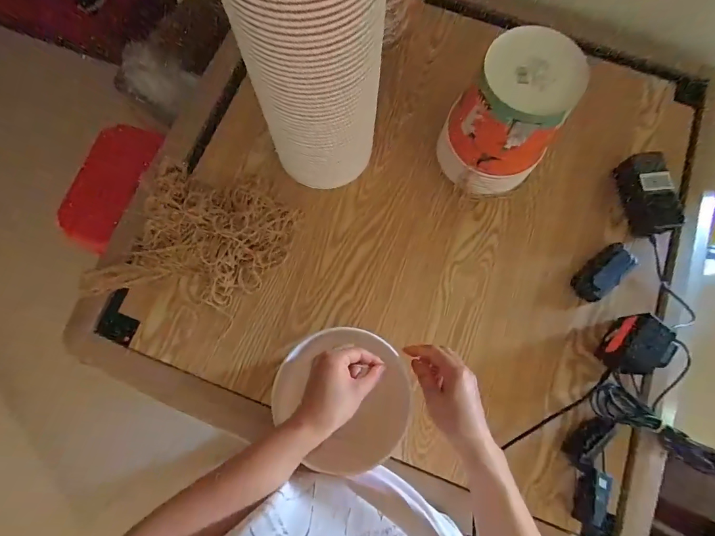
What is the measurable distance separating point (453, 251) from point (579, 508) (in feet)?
1.340

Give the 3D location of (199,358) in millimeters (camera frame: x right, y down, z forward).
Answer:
(-241, 138, 566)

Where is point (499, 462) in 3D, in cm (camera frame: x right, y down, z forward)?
(14.3, 19.7, 37.5)

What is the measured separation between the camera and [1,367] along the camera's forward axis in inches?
21.76

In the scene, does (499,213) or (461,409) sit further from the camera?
(499,213)

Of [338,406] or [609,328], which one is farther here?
[609,328]

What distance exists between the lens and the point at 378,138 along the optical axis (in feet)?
2.195

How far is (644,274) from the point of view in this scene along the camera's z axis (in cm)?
59.6

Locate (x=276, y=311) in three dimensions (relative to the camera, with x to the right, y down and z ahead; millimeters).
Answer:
(-129, 69, 588)

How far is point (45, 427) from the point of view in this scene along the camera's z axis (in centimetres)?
59.8

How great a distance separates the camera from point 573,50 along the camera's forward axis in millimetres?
474

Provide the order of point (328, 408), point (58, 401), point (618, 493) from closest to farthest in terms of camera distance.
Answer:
point (328, 408) → point (618, 493) → point (58, 401)

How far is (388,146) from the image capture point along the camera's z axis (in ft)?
2.183

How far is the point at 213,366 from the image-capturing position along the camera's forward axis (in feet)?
1.857

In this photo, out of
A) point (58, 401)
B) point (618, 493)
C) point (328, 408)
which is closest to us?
point (328, 408)

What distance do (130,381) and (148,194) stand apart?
0.984ft

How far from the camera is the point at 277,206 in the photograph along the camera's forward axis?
0.600m

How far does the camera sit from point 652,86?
0.699m

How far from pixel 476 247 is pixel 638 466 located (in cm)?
40.1

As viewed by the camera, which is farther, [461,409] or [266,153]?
[266,153]

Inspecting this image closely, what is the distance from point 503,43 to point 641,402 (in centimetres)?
54.7

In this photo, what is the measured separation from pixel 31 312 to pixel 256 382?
36.8 cm

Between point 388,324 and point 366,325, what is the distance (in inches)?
1.35
